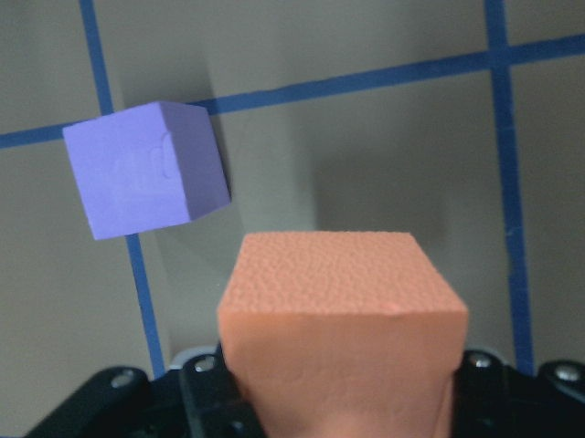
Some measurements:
- How much distance separates the camera from the spot at 320,215?
- The spot at 320,215 sits about 0.263 m away.
- Figure out whether the spot at 484,114 or the spot at 275,377 is nearer the camera.
- I'd say the spot at 275,377.
- what is distance of the spot at 8,418 to the camera
- Its depth is about 0.344 m.
- What's the spatial distance between the spot at 275,377 and the spot at 320,215?
- About 0.165 m apart.
- For this image, determine the depth of the spot at 374,75.
- Roughly 0.243 m.
